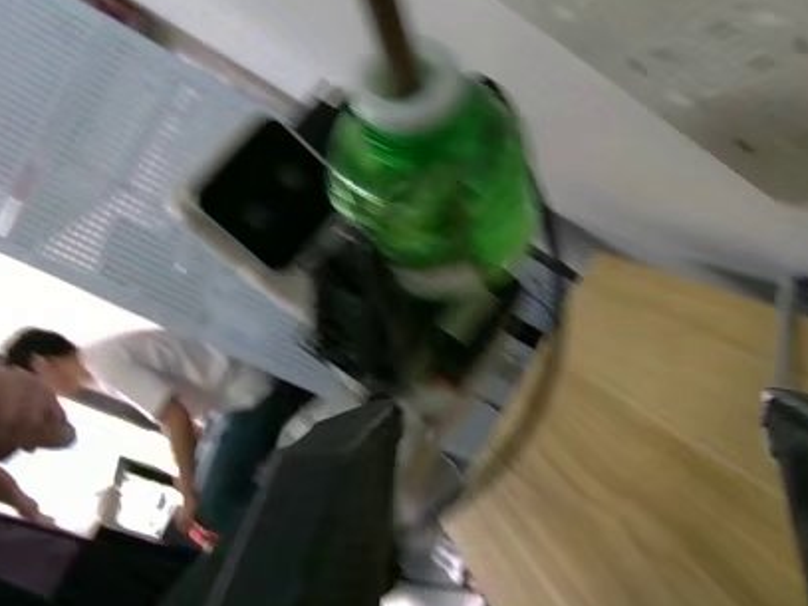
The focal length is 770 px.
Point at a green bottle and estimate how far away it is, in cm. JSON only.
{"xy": [429, 169], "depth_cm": 15.4}
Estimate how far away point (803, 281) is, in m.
0.54
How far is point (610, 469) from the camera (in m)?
0.54
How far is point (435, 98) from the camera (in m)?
0.15
